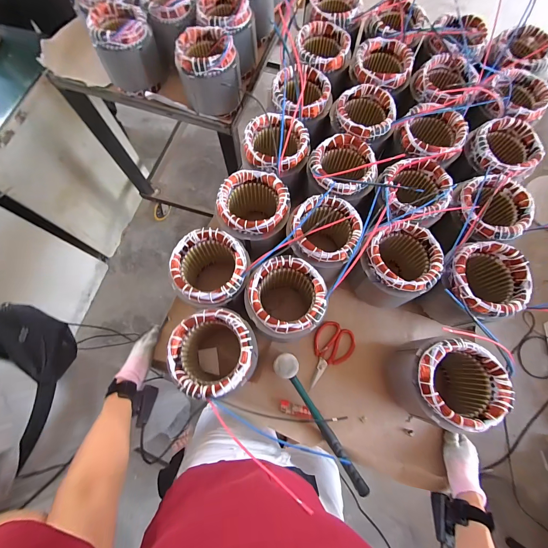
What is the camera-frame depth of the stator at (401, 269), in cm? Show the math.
Edges: (426, 228), (375, 306)
Physical size parallel to the image plane ≈ 19.9 cm
Apparent size = √((426 − 375)² + (306 − 228)²) = 93 px
Focal length ≈ 270 px
Depth = focal length × physical size ÷ apparent size = 270 × 19.9 ÷ 93 = 57.8 cm
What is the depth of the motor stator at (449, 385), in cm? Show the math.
Edges: (387, 386), (513, 386)
Physical size parallel to the image plane ≈ 24.3 cm
Apparent size = 513 − 387 = 126 px
Depth = focal length × physical size ÷ apparent size = 270 × 24.3 ÷ 126 = 52.1 cm
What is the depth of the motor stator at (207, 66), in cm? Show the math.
Edges: (209, 26), (209, 116)
Physical size parallel to the image plane ≈ 23.9 cm
Apparent size = 116 − 26 = 90 px
Depth = focal length × physical size ÷ apparent size = 270 × 23.9 ÷ 90 = 71.7 cm
